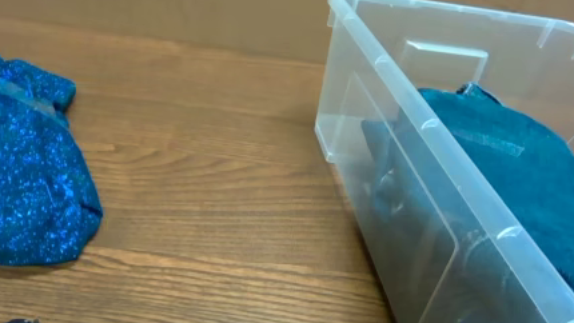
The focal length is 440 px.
Depth-wise, how much farther is the point at (60, 198) than the point at (479, 251)? Answer in centimeters. 7.5 centimeters
Quick one: depth of the point at (479, 135)? Answer in centimeters. 37.2 centimeters
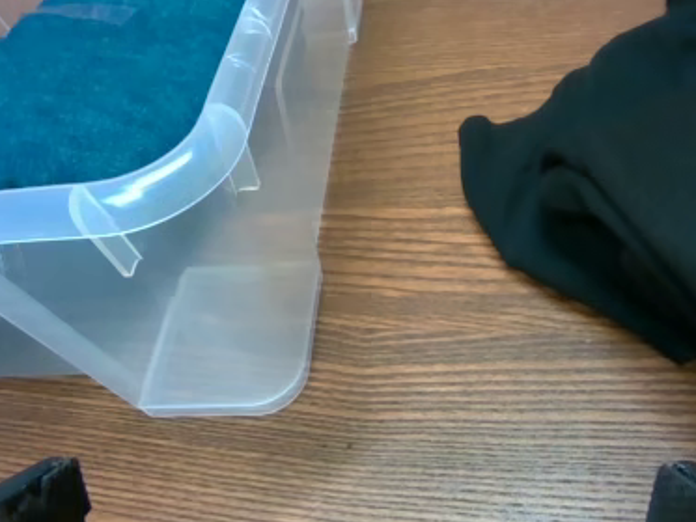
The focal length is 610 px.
Depth-wise, how much farther is the point at (377, 256) than the point at (292, 215)? Answer in centimeters. 4.7 centimeters
Quick one: depth of the point at (411, 325)? Answer in centimeters. 25.9 centimeters
